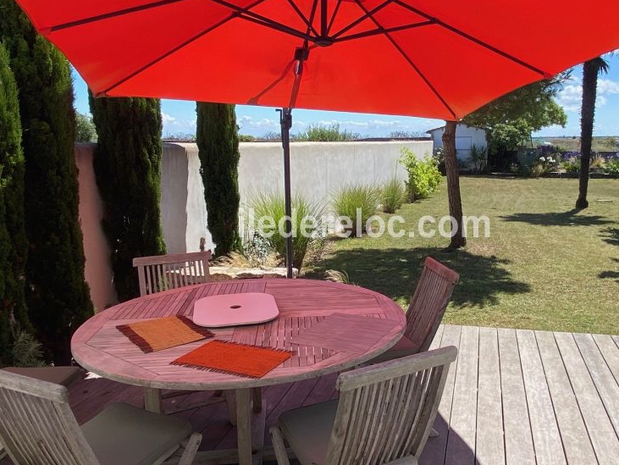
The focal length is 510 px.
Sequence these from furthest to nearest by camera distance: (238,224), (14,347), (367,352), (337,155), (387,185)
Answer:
(387,185), (337,155), (238,224), (14,347), (367,352)

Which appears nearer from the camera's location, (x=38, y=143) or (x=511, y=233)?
(x=38, y=143)

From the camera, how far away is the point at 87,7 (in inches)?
89.6

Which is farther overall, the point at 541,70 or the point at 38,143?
the point at 38,143

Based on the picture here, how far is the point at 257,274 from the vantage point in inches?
211

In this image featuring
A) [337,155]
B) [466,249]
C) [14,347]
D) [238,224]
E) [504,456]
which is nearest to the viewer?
[504,456]

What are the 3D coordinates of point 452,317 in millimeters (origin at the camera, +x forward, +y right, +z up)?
(5149, 1489, -878)

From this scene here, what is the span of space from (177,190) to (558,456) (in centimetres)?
492

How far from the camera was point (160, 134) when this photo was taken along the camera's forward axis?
5131 mm

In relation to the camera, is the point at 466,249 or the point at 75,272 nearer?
the point at 75,272

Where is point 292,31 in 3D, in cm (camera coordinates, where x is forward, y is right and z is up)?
(242, -7, 95)

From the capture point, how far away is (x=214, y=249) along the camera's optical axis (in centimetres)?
673

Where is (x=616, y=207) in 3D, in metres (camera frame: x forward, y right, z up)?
(12.69, 8.15, 0.65)

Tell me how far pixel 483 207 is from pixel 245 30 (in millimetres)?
10955

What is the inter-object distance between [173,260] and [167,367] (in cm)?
169

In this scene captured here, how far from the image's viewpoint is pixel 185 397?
3.44 meters

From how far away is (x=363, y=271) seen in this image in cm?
712

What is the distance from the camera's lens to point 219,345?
2.19 meters

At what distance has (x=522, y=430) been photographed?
2812 mm

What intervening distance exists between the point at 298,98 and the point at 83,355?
2564 millimetres

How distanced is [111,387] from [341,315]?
1933 millimetres

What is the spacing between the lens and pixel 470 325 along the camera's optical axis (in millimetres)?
4678

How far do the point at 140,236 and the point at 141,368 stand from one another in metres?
3.18
